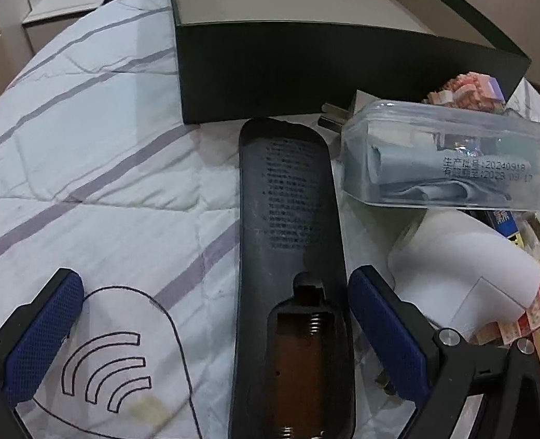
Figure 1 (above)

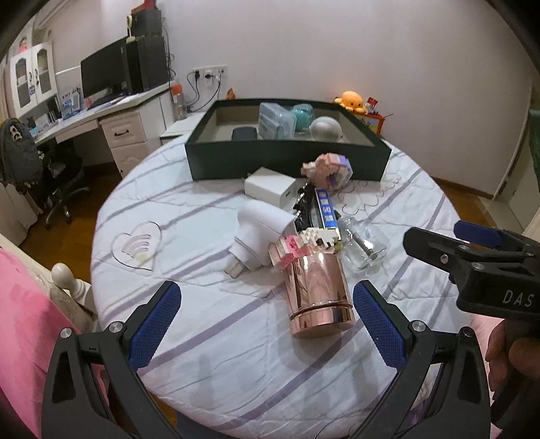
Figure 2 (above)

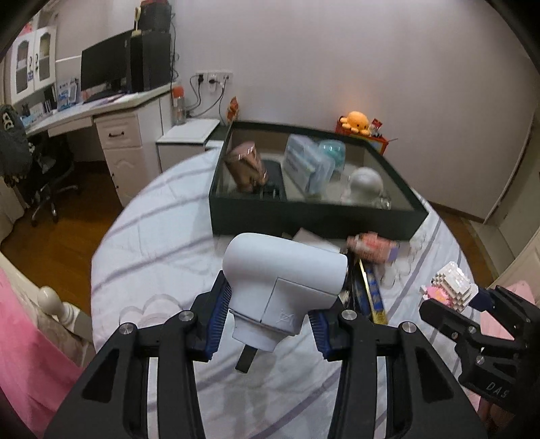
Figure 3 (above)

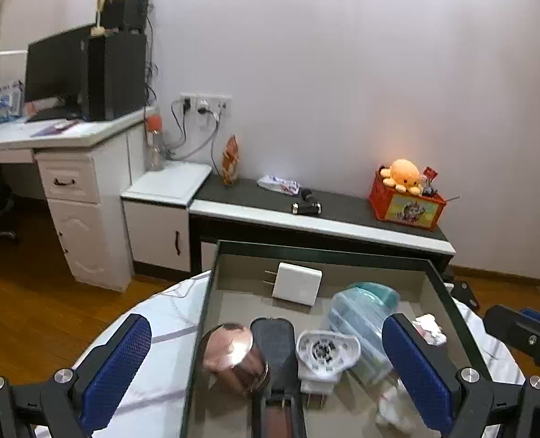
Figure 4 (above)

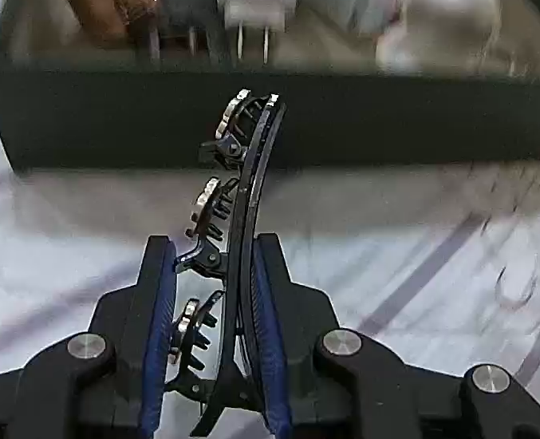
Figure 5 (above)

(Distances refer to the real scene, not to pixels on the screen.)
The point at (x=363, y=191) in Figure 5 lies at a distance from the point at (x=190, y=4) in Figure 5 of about 12 centimeters.
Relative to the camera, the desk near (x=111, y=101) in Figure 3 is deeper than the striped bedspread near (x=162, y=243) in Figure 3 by 53 centimeters.
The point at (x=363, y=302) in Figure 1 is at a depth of 11 centimeters.
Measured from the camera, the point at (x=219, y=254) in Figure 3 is 21 centimeters away.
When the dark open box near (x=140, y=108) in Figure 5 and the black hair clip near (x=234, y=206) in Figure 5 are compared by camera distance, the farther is the dark open box.
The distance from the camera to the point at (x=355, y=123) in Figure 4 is 121 centimeters.
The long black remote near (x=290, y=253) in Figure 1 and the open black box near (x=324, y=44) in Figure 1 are 11 centimeters apart.
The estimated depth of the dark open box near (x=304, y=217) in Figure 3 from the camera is 21 centimeters.
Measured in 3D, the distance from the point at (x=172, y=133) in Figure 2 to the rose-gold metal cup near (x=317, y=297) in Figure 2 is 128 centimeters.
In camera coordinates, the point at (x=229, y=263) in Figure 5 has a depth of 12 centimeters.
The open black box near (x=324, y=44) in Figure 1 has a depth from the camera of 15 centimeters.
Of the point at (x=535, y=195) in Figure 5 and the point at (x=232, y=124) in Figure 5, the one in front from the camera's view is the point at (x=232, y=124) in Figure 5.
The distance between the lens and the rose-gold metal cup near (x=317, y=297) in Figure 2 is 12 centimeters.
